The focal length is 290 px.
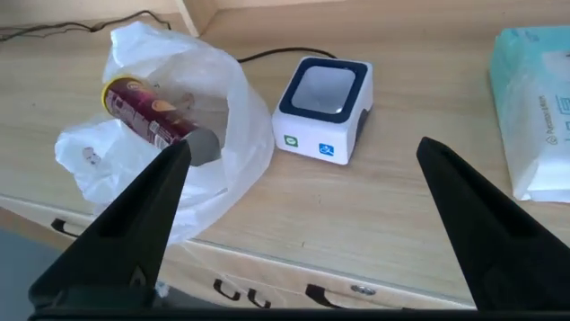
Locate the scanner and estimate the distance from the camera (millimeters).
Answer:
(326,106), 322 millimeters

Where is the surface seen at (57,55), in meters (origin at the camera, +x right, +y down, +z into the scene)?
(-0.545, -0.252, 0.687)

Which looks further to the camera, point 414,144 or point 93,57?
point 93,57

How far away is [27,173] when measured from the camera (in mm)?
442

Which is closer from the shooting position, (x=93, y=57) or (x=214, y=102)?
(x=214, y=102)

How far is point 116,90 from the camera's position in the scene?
15.48 inches

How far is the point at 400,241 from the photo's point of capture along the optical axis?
0.935 feet

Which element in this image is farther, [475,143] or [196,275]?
[196,275]

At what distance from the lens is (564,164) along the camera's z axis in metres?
0.248

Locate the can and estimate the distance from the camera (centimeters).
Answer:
(145, 112), 35.0 centimeters

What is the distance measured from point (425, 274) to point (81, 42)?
0.867 meters

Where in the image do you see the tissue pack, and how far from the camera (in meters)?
[537,106], 0.282 meters

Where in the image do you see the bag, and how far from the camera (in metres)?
(241, 142), 0.299 metres

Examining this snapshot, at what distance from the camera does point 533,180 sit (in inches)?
10.51

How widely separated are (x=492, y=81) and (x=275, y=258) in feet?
1.163

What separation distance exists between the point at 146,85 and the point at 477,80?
0.482m

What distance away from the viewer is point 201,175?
285 millimetres

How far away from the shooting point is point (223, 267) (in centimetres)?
38.6

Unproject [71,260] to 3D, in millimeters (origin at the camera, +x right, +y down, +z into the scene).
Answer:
(-48, 23, 65)

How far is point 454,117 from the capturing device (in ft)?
1.218

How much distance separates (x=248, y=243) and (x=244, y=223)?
0.024m
